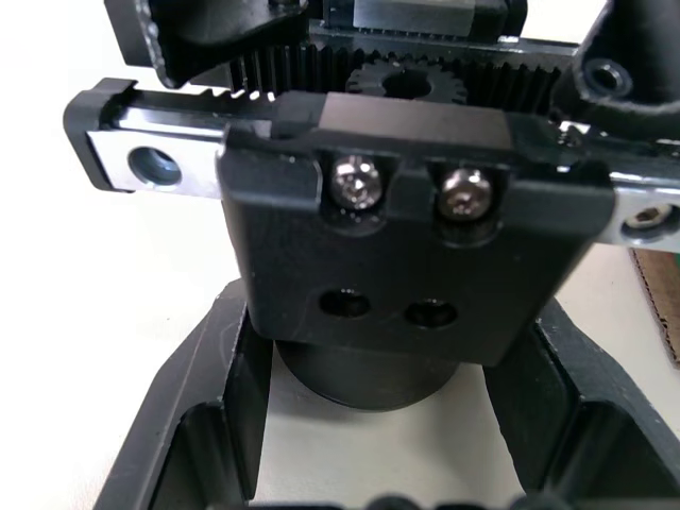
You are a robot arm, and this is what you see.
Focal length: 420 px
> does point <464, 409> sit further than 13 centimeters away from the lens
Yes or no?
No
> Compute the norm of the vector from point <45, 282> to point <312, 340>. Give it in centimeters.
They're about 8.1 centimeters apart.
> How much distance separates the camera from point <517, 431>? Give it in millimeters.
Roughly 70 millimeters from the viewpoint.
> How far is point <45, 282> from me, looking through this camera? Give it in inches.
Point <45, 282> sits about 4.1 inches away.
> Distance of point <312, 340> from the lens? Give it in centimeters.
It's about 6.2 centimeters away.
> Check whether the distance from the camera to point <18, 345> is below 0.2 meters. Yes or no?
Yes
